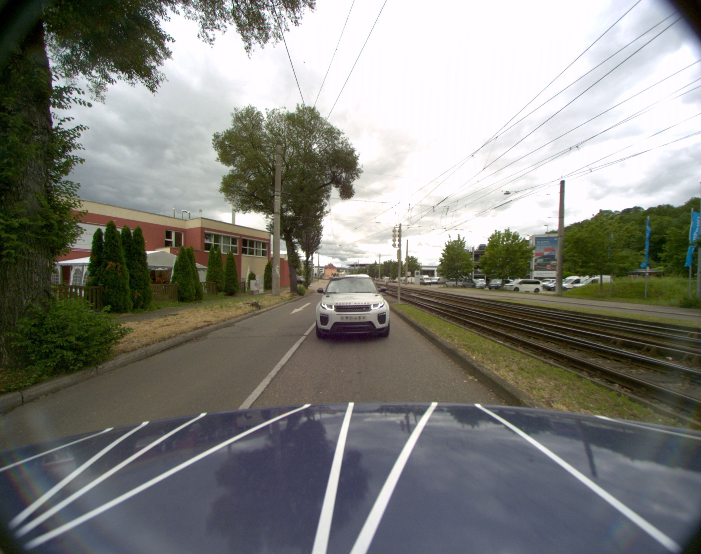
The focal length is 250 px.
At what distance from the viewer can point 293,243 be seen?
2053 centimetres

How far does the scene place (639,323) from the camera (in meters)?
9.05

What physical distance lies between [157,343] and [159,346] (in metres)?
0.09

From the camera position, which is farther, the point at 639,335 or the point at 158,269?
the point at 158,269

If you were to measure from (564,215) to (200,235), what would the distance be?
34739 millimetres

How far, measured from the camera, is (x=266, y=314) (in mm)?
11861

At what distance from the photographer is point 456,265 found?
4384 centimetres

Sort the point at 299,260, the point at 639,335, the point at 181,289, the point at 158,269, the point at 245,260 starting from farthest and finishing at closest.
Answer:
the point at 245,260 > the point at 299,260 > the point at 158,269 > the point at 181,289 > the point at 639,335

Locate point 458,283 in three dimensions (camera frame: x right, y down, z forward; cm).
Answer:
(1958, 68, 4546)

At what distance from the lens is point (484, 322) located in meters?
9.94

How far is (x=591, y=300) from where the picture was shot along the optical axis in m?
20.9

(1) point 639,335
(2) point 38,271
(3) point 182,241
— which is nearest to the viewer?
(2) point 38,271

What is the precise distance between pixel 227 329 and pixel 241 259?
20.5 m

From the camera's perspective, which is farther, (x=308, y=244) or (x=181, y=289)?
(x=308, y=244)

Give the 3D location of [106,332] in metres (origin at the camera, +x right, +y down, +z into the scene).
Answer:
(-4.41, 0.95, 4.41)

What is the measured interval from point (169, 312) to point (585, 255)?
104ft

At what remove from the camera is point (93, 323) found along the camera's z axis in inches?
173

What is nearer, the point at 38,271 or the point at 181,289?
the point at 38,271

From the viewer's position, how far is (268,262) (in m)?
30.4

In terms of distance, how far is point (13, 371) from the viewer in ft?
11.4

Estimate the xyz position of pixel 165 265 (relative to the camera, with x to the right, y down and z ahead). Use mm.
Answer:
(-11884, -916, 15710)

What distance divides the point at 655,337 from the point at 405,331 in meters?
7.13

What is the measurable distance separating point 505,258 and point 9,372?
39872 millimetres
